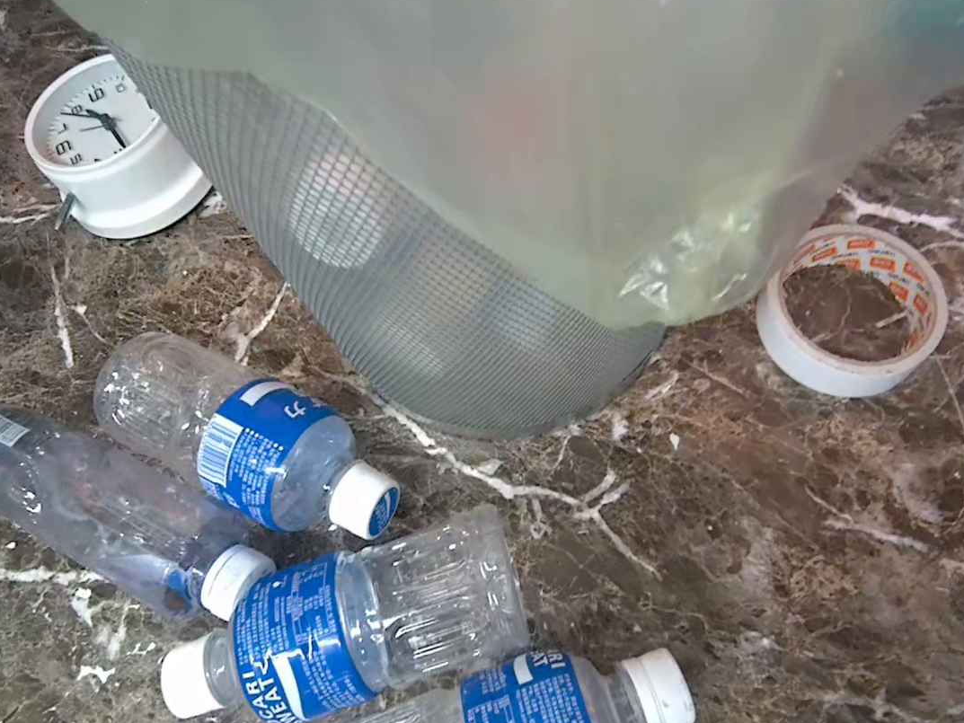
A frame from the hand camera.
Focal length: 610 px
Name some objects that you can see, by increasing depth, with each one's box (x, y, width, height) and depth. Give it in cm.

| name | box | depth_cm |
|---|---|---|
| clear plastic bottle | [94, 332, 305, 208] | 28.1 |
| white tape roll | [756, 225, 192, 173] | 33.9 |
| white alarm clock | [24, 55, 187, 184] | 40.5 |

